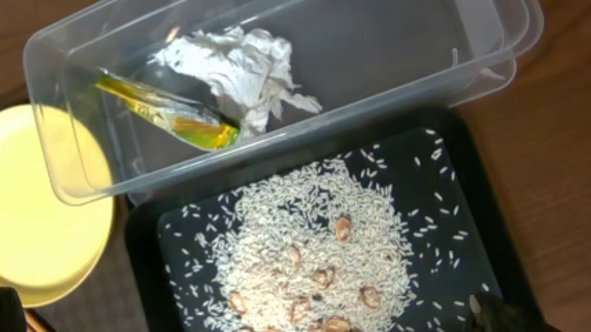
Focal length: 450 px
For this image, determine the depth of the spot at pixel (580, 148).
0.346 metres.
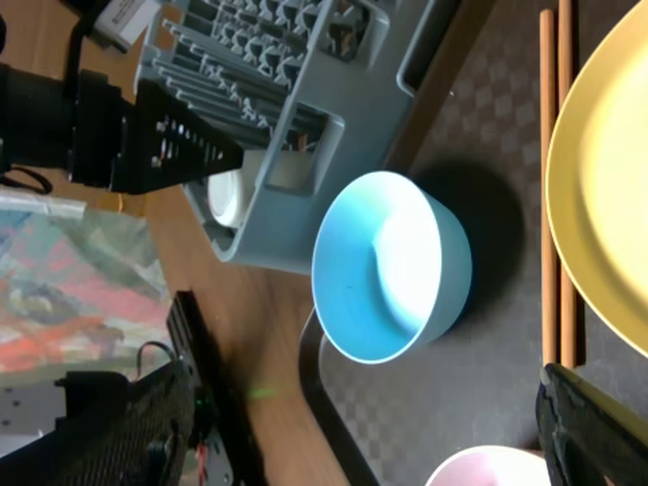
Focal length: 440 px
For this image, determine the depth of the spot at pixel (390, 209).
0.311 metres.
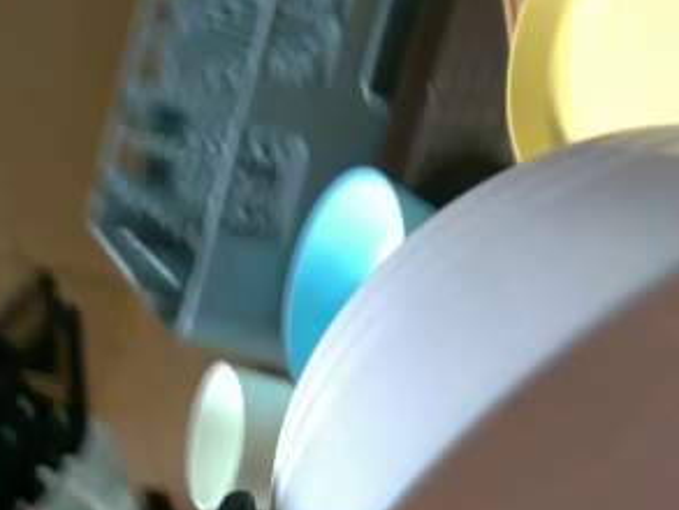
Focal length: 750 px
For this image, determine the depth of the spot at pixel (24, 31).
0.912 metres.
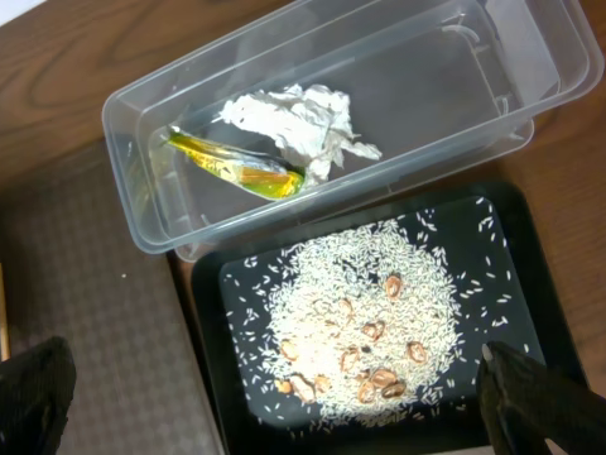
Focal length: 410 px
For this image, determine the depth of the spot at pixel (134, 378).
0.392 metres.
